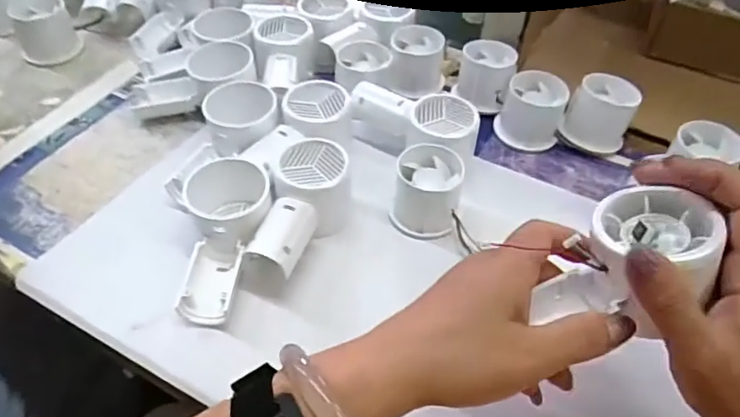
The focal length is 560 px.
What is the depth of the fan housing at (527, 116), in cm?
50.2
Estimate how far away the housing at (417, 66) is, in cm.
54.3
